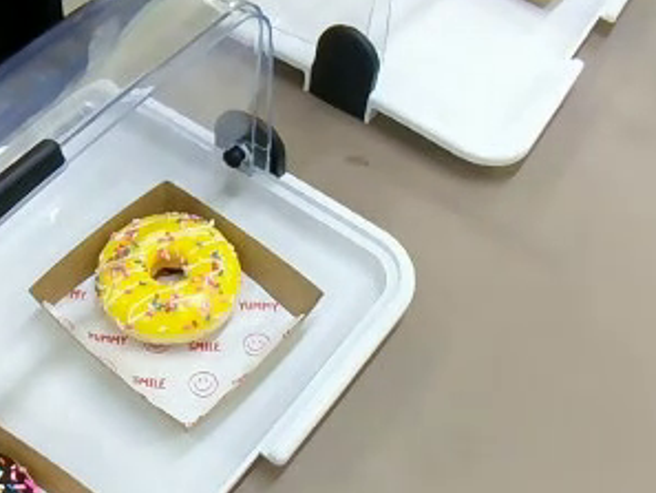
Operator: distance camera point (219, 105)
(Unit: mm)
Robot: The camera is 504 mm from point (219, 105).
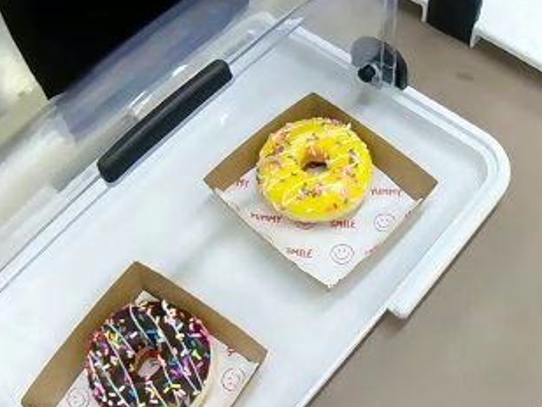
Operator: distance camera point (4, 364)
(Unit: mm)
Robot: The camera is 477 mm from point (4, 364).
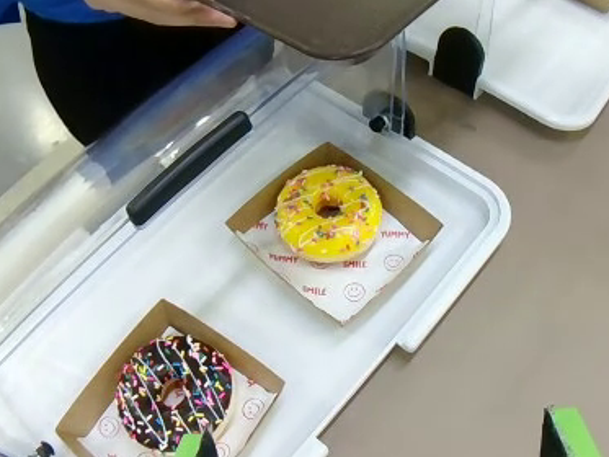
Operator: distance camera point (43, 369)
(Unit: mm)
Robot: The camera is 480 mm from point (43, 369).
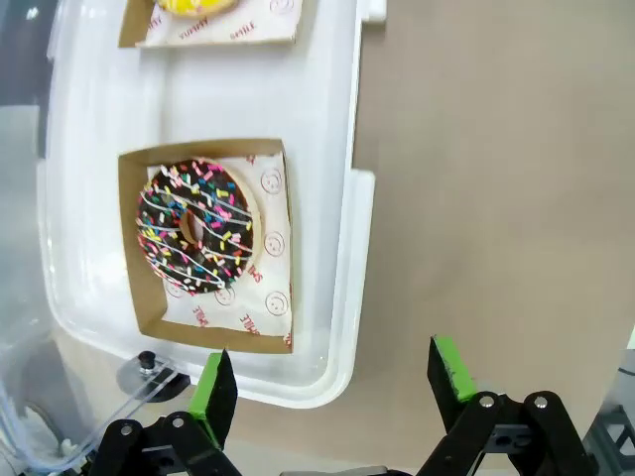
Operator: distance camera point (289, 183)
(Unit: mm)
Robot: The camera is 239 mm from point (289, 183).
